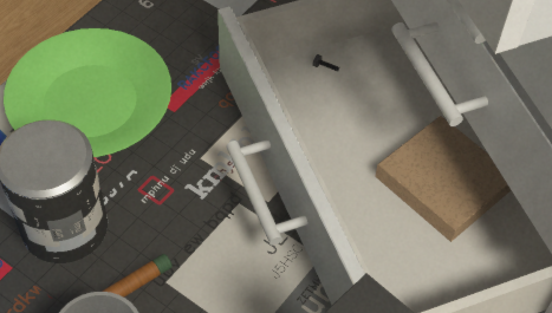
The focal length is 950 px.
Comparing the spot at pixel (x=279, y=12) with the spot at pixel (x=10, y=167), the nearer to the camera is the spot at pixel (x=10, y=167).
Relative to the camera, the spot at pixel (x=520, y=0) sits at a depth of 41.7 cm.
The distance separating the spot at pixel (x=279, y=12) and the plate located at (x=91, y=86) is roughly 19.3 cm.
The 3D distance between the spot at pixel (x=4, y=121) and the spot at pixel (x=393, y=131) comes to 36.0 cm.
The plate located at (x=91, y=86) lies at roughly 90.4 cm from the camera.
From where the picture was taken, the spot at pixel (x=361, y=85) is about 90.5 cm away.
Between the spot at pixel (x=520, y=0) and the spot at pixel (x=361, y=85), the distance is 48.9 cm.
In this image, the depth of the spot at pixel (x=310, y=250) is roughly 78.7 cm.
